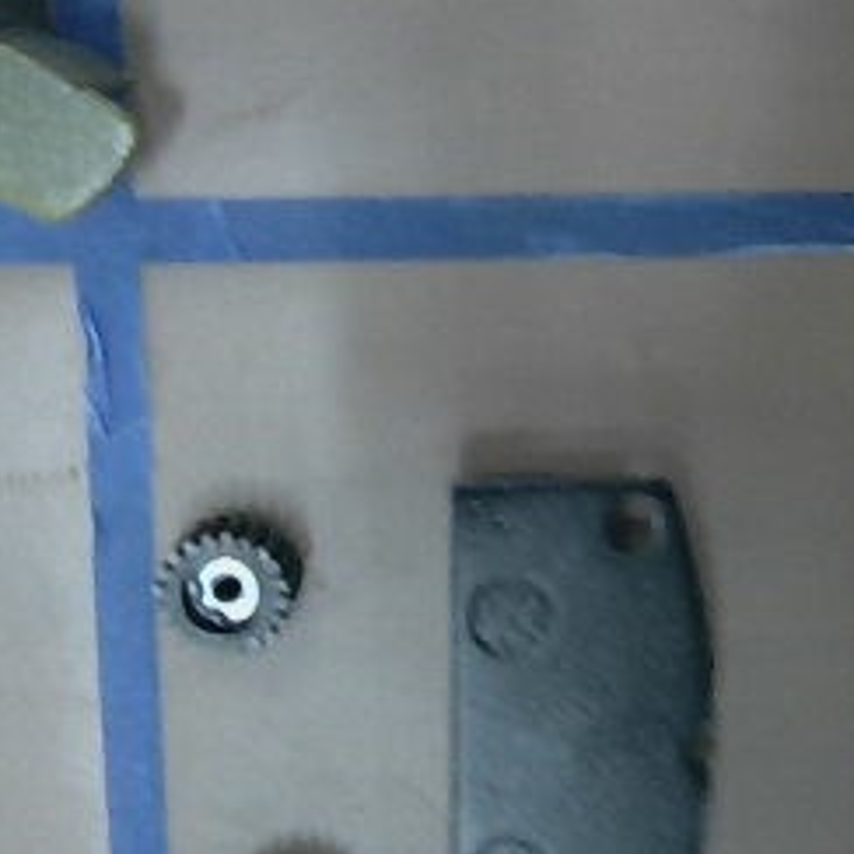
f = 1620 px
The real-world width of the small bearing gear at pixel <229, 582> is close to 0.020 m.
